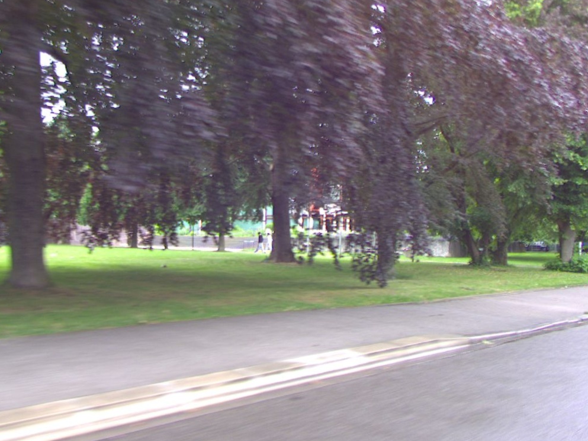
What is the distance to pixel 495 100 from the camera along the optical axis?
37.4 feet

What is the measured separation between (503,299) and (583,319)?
2659mm

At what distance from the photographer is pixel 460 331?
10286 millimetres

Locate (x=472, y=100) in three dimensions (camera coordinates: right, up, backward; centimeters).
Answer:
(318, 208, -1160)

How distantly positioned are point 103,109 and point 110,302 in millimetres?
4998

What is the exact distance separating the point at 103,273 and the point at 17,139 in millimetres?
7537

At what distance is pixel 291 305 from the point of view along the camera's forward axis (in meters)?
11.7

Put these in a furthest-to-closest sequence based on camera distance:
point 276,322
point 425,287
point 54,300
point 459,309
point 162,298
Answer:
point 425,287, point 459,309, point 162,298, point 54,300, point 276,322

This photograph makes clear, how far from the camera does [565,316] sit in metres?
13.6

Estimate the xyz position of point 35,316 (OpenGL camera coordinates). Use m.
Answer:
(-3.93, -1.40, -8.41)

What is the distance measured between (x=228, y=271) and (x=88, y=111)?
14469 millimetres

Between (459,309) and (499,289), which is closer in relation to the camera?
(459,309)

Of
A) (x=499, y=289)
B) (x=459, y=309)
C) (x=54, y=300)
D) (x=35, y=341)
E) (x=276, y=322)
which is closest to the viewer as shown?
(x=35, y=341)

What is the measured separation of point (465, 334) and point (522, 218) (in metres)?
26.3

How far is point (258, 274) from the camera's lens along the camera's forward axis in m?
19.5

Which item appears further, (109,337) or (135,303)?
(135,303)

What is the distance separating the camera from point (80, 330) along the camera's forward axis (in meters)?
7.61

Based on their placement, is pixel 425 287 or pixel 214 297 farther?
pixel 425 287

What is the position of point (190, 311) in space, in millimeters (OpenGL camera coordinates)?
(-1774, -1504, -9890)

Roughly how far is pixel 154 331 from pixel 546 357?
540 cm

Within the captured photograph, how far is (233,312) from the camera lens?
33.7 ft

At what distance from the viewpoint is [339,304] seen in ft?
41.4

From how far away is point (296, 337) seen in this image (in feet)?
27.1
